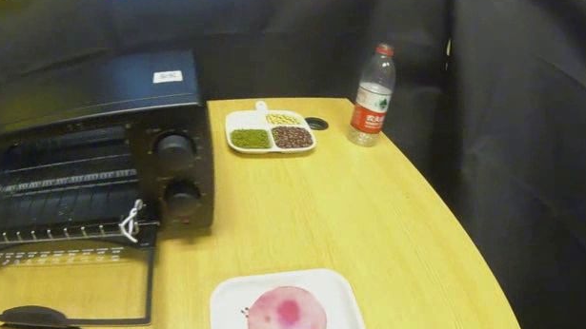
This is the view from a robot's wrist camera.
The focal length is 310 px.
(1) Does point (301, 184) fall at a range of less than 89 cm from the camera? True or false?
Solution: True
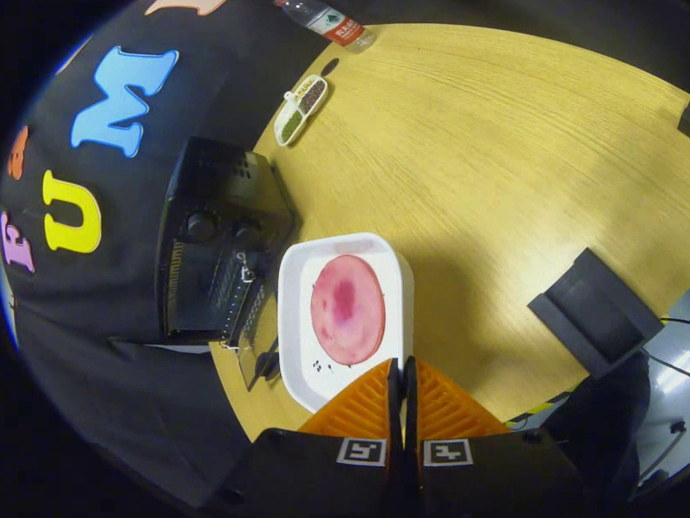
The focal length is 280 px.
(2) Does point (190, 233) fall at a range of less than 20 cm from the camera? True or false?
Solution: False
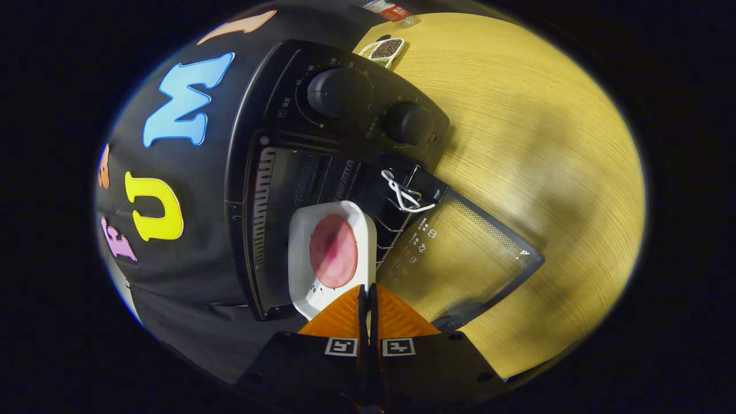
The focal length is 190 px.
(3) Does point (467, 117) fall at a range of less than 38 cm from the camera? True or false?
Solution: True
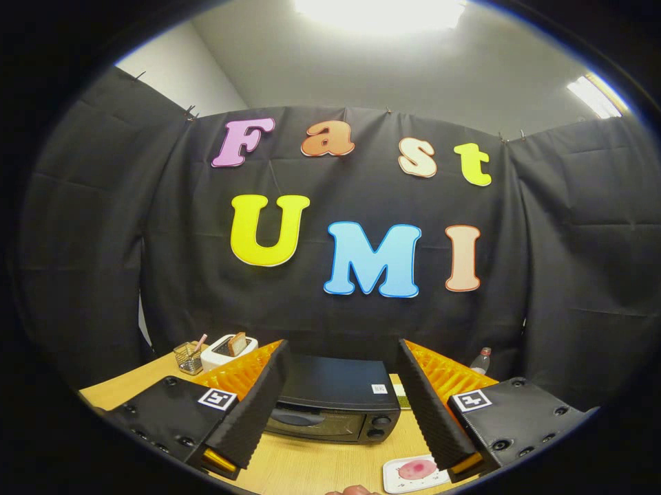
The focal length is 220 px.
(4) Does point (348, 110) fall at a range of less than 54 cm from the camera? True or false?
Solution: False
